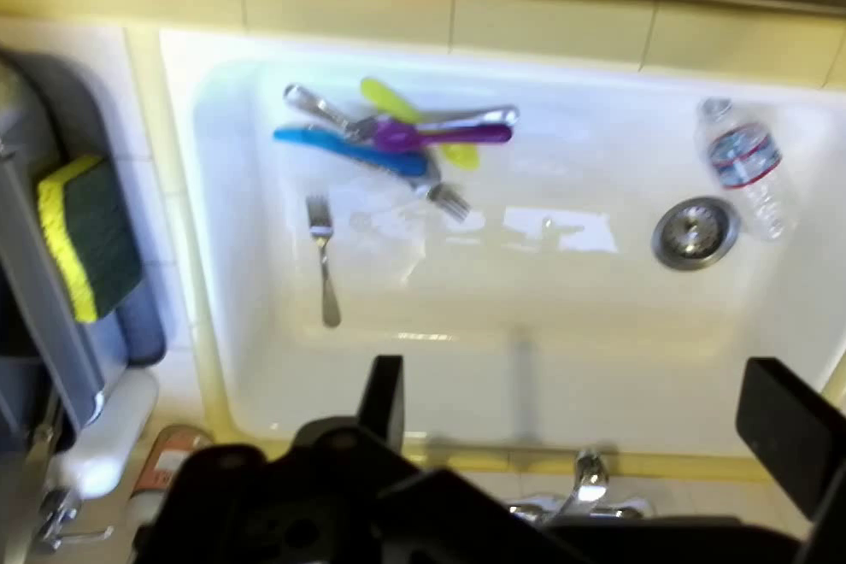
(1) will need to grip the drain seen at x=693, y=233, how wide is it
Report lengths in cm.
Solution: Probably around 11.1 cm.
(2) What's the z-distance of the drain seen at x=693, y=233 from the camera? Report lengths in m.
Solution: About 0.811 m from the camera.
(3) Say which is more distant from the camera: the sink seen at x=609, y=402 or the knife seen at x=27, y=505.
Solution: I'd go with the sink.
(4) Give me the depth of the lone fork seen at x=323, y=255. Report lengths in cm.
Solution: 79.7 cm.
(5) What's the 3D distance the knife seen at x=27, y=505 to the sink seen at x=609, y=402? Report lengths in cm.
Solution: The distance is about 65.6 cm.
